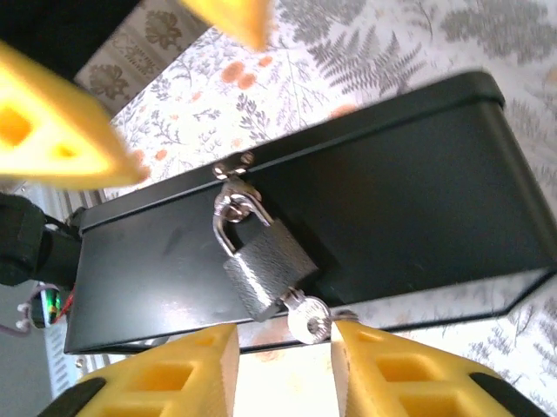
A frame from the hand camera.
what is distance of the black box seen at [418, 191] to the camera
About 0.13 m.
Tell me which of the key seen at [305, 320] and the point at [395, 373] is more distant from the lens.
The key seen at [305, 320].
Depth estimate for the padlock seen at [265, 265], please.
About 0.13 m.
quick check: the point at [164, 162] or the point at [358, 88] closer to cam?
The point at [358, 88].
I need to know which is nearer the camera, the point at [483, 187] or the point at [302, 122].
The point at [483, 187].
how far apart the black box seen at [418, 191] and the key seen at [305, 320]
About 0.06 m.
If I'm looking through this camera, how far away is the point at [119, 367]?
About 0.07 m.
